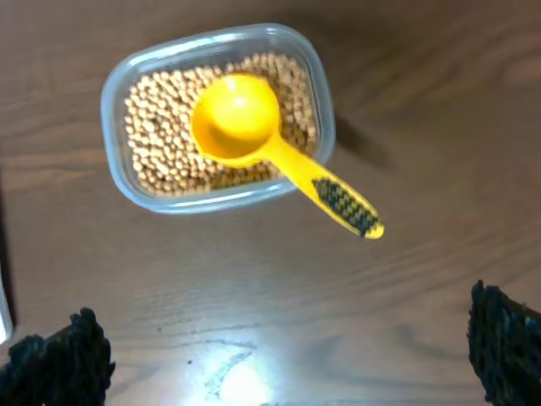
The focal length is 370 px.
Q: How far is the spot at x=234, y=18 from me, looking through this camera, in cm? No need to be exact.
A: 33 centimetres
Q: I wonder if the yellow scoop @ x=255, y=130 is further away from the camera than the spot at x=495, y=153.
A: no
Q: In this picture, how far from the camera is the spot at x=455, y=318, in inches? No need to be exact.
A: 12 inches
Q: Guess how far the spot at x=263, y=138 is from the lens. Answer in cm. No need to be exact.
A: 25 centimetres
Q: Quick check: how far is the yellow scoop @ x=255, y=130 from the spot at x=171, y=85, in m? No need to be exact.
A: 0.07 metres
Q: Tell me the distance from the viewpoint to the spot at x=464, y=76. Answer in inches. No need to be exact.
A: 12 inches
